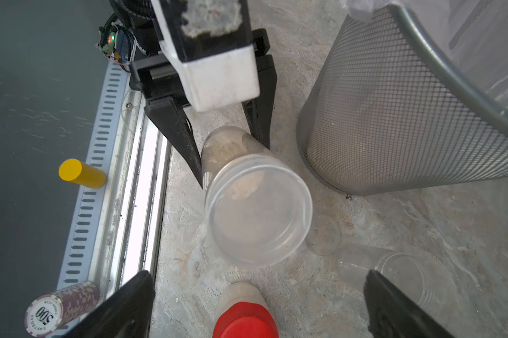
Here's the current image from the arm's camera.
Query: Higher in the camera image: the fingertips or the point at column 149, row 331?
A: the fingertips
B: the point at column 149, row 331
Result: A
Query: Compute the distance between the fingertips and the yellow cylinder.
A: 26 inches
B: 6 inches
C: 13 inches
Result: C
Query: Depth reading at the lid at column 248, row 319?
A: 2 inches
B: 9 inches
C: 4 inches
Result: B
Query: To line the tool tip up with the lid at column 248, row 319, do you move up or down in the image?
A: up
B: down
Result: B
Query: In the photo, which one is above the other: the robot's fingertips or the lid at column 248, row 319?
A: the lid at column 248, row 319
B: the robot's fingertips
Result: B
